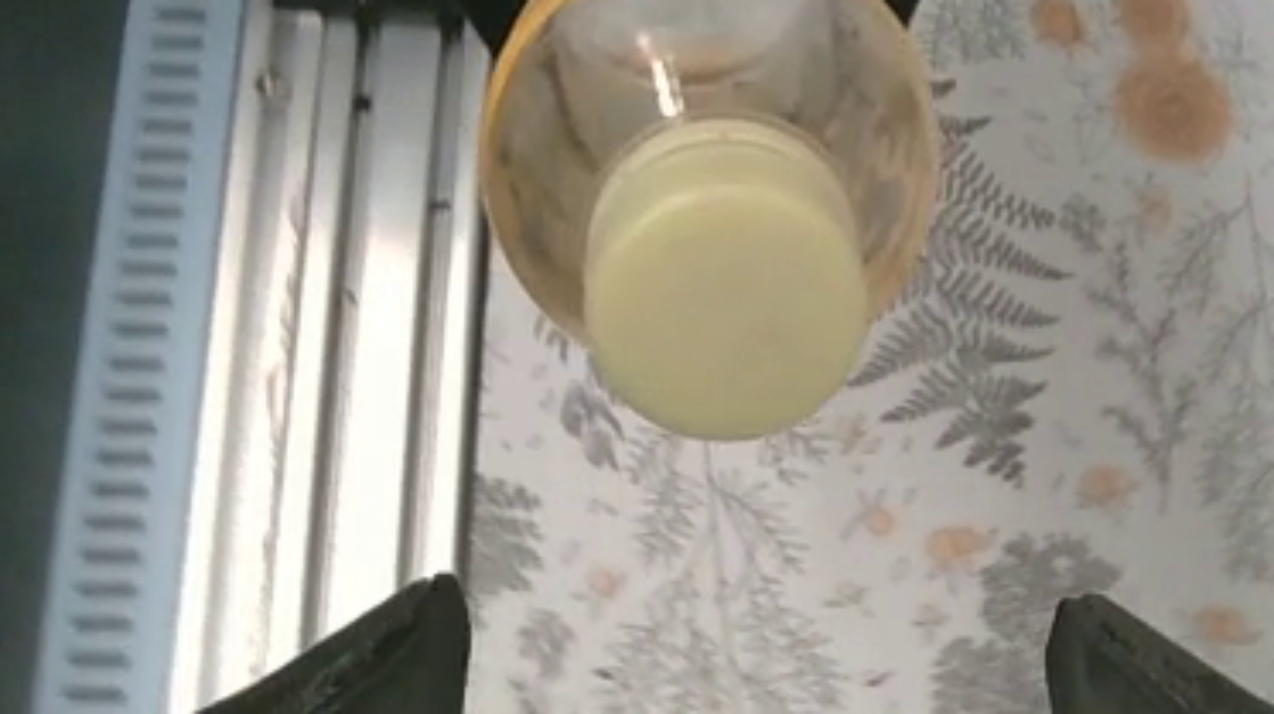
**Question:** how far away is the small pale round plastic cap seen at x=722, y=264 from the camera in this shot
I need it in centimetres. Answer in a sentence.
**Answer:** The estimated depth of the small pale round plastic cap seen at x=722, y=264 from the camera is 13.3 centimetres.

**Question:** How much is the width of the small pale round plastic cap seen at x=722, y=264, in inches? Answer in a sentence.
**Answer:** The width across the small pale round plastic cap seen at x=722, y=264 works out to 1.1 inches.

